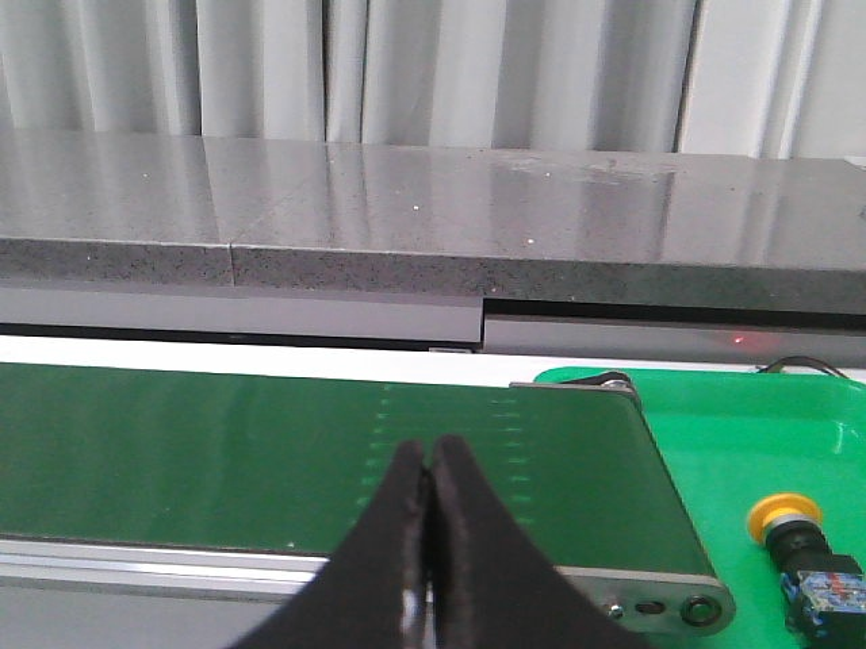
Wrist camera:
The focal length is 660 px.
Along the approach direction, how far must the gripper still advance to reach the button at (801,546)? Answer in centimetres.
around 18.5 cm
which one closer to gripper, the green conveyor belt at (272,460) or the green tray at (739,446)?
the green conveyor belt
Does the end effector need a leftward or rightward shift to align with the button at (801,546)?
right
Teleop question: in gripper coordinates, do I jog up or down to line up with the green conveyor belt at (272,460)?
down
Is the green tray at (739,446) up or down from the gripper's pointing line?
down
